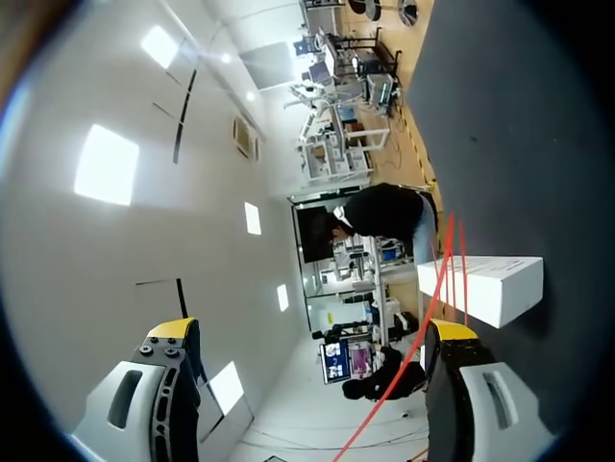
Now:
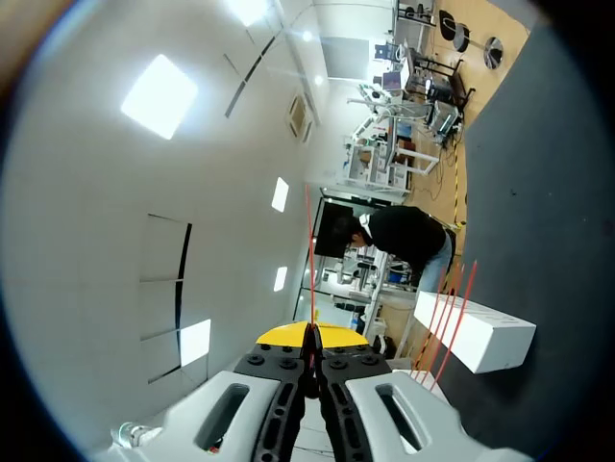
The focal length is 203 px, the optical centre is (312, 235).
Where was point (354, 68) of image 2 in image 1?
[280, 73]
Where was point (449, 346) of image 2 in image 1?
[464, 309]
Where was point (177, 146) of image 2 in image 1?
[137, 208]
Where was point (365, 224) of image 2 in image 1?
[341, 216]
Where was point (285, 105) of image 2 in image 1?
[227, 131]
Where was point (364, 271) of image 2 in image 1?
[359, 260]
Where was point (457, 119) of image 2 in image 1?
[394, 85]
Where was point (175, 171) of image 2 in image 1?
[145, 234]
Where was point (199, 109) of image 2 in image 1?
[147, 165]
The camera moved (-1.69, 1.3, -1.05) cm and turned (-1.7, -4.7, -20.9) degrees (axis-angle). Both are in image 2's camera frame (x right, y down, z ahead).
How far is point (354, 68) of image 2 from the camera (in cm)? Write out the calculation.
In image 1: (280, 73)
Lens distortion: too large to triangulate
Estimated depth: about 413.6 cm
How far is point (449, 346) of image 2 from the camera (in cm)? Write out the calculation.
In image 1: (464, 309)
Lens distortion: too large to triangulate
Estimated depth: about 21.6 cm
